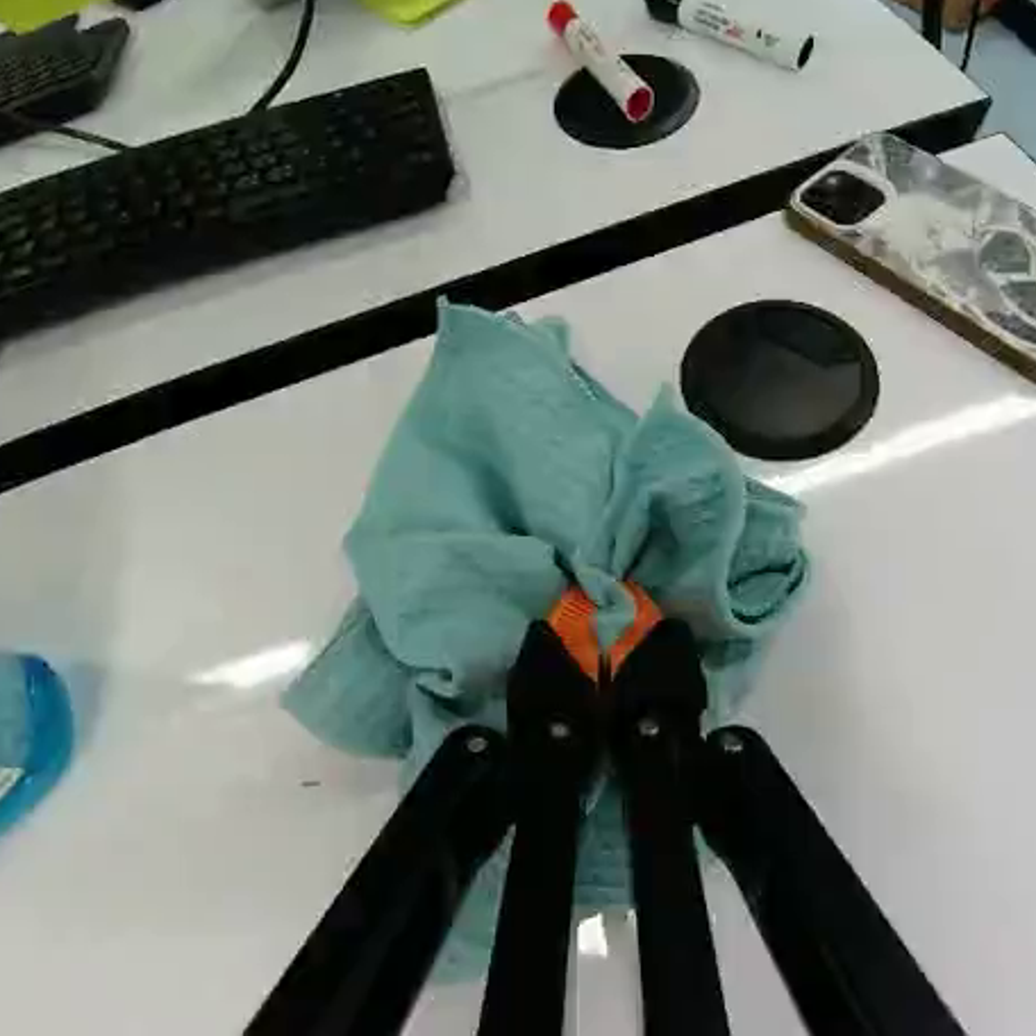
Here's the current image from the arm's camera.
Is the round black table cap or the keyboard the nearer one? Reply in plain English.
Answer:
The round black table cap sits closer.
Find the depth of the phone. Reply in plain English.
Answer:
About 0.260 m from the camera.
how wide would u say the round black table cap is
Reply in plain English.
Answer:
Close to 0.089 m.
Depth reading at the towel? Reply in plain English.
Answer:
Maybe 0.165 m.
